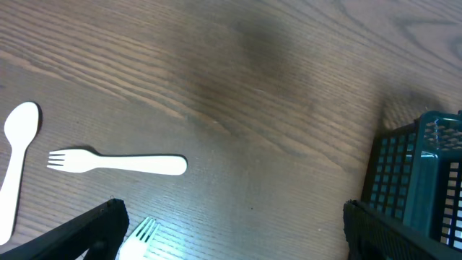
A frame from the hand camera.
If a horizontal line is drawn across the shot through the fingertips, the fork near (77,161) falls above it.
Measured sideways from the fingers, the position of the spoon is 248 mm to the left.
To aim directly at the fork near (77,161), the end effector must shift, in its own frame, down.
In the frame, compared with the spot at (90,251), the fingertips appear higher.
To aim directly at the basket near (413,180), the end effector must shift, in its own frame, down.
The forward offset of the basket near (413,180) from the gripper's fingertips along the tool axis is 123 mm.
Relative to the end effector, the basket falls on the right.
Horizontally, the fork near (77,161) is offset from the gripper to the left.
